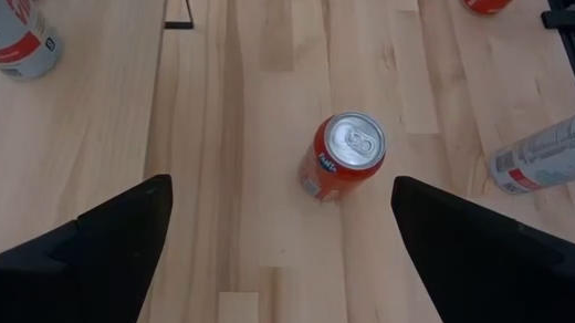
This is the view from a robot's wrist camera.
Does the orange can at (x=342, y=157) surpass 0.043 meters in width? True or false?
true
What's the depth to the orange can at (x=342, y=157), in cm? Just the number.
31.0
